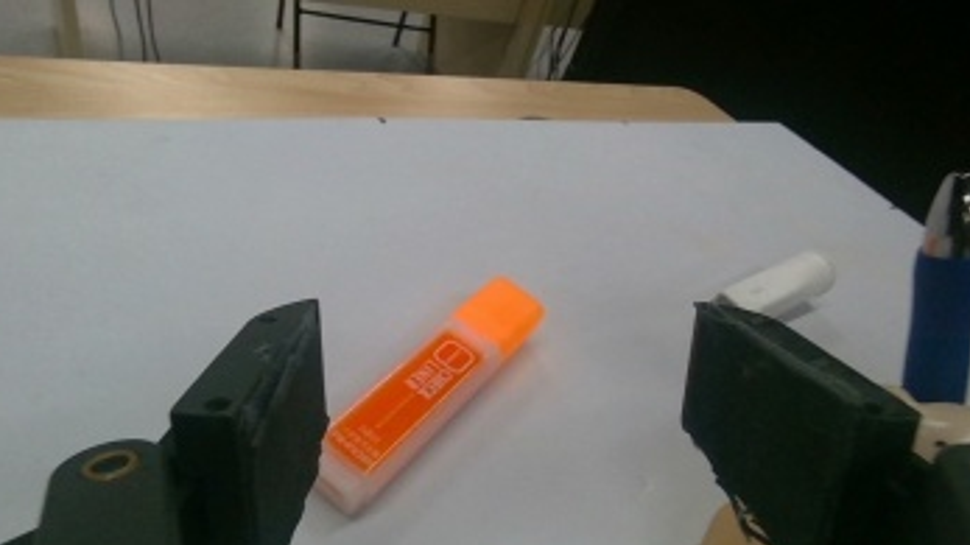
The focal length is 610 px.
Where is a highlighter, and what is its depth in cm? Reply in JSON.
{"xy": [389, 426], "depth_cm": 18.7}
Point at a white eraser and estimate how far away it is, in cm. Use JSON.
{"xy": [772, 292], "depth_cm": 29.7}
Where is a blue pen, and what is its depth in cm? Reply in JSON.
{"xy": [951, 255], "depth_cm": 12.0}
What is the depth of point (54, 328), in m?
0.198
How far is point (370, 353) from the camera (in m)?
0.227
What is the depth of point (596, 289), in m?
0.295
